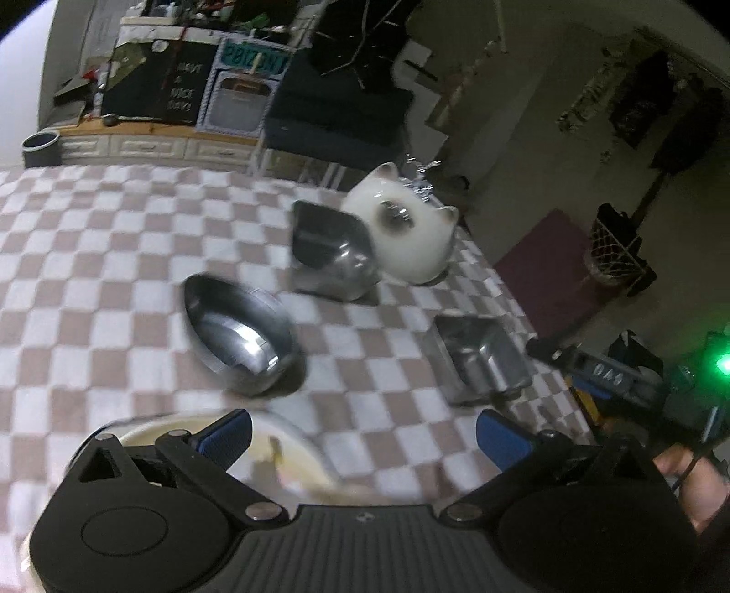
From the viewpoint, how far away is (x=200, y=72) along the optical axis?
122.7 centimetres

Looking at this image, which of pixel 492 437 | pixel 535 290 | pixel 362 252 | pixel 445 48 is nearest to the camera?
pixel 492 437

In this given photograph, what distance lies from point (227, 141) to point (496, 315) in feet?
5.919

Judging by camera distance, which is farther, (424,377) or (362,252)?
(362,252)

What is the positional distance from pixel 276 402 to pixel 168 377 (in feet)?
0.311

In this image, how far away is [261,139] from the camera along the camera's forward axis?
1639 millimetres

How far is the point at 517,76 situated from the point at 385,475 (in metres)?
2.937

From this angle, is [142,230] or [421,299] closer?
[142,230]

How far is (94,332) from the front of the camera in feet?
0.756

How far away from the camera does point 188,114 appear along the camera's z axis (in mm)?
1405

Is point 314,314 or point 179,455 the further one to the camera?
point 314,314

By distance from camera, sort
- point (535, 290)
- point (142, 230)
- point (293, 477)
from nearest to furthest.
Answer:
1. point (293, 477)
2. point (142, 230)
3. point (535, 290)

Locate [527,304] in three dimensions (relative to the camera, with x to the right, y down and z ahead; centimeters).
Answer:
(115.0, -20.6, 221.6)

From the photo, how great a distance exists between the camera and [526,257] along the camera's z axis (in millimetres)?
2245

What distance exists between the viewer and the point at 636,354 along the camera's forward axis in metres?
1.388

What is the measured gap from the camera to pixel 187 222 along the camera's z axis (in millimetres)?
359

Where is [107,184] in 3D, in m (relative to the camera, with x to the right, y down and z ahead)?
(-0.345, -0.201, 0.329)

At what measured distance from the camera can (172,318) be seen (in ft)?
0.916

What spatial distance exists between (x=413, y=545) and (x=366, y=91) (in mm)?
2037

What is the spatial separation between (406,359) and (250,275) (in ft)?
0.647

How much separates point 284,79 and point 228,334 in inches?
67.67

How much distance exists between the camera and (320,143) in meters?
1.577

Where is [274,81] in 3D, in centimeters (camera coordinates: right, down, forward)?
(-47.0, -133.1, 139.1)
